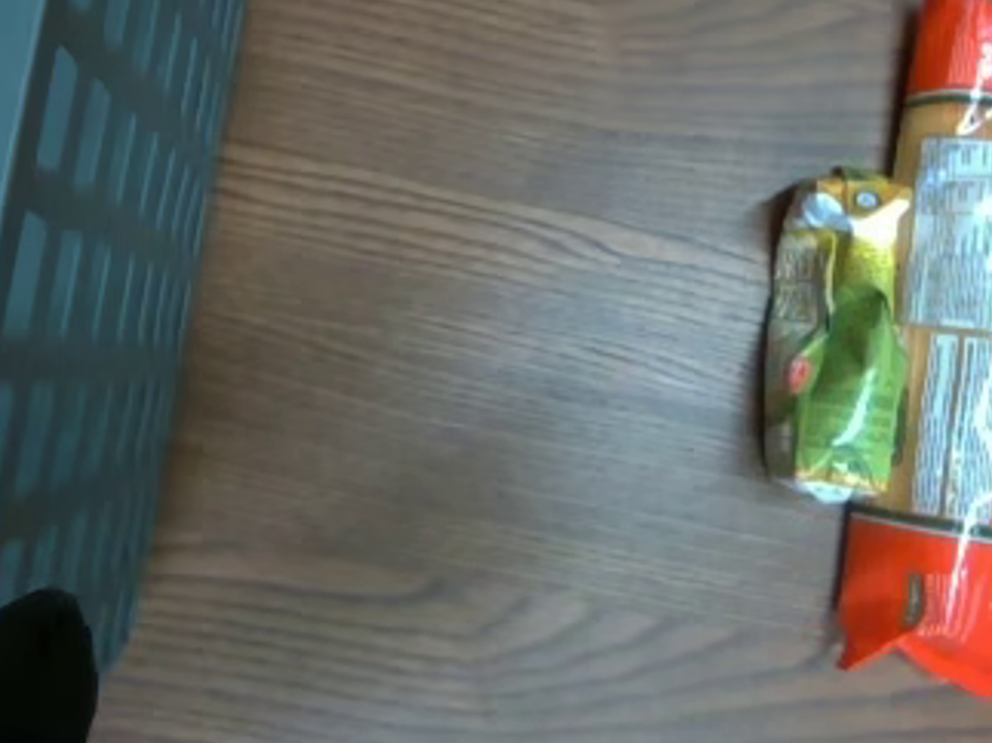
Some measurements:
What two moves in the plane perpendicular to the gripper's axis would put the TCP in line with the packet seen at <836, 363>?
right: 92 mm, down: 123 mm
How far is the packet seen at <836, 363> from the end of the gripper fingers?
308 mm
